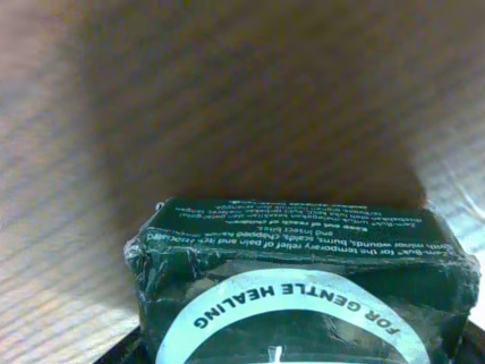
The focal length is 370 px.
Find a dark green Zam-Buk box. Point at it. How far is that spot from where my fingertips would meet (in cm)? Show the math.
Where the fingertips would meet: at (287, 337), depth ≈ 9.5 cm
Dark green Zam-Buk box: at (307, 299), depth ≈ 6.4 cm
Forward = object depth - fingertip depth = 6.4 - 9.5 = -3.1 cm
Right of the fingertips ≈ 0.4 cm
Down from the fingertips ≈ -1.8 cm
Distance = sqrt(forward^2 + right^2 + down^2) = sqrt((-3.1)^2 + 0.4^2 + (-1.8)^2) = 3.6 cm
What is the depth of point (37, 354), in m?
0.109
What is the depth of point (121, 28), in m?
0.077
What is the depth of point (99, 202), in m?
0.091
